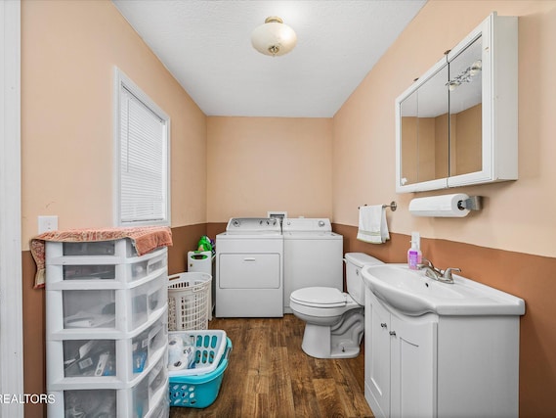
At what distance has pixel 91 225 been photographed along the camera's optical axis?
52.8 inches

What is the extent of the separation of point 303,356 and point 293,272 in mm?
921

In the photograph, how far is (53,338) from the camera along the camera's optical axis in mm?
1040

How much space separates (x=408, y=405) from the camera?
3.57ft

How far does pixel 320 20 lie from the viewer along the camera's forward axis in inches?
65.6

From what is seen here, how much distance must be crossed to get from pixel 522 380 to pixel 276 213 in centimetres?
272

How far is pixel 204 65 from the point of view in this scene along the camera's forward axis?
222 centimetres

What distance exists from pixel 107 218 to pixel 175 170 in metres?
1.10

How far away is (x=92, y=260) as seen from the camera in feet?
3.43

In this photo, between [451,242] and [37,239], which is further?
[451,242]

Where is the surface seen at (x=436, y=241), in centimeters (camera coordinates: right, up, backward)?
(87, -18, -145)

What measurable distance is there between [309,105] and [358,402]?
9.23 ft

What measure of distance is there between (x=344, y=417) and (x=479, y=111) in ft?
5.39

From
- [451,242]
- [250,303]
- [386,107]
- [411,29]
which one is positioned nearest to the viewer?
[451,242]

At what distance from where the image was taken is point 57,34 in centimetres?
115

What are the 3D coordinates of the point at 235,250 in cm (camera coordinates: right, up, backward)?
(-45, -43, -275)

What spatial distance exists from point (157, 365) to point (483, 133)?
69.6 inches

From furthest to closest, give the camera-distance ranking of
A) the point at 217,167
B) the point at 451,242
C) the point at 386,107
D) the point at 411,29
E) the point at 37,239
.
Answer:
the point at 217,167 > the point at 386,107 > the point at 411,29 > the point at 451,242 > the point at 37,239

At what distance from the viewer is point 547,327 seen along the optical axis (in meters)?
0.89

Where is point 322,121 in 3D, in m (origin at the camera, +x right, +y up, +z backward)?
(0.60, 1.16, -3.52)

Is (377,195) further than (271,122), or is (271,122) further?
(271,122)

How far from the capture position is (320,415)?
4.79 ft
